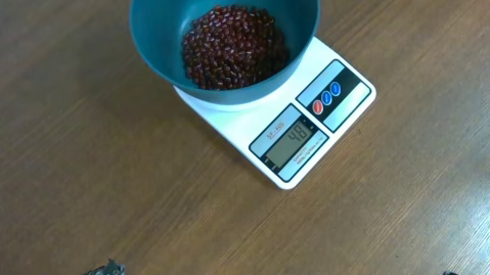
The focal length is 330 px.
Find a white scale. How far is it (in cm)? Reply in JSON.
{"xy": [284, 128], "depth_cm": 35.0}
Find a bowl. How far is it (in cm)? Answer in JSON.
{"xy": [166, 5], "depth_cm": 33.1}
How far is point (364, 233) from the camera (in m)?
0.341
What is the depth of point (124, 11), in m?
0.417
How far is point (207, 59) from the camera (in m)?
0.345
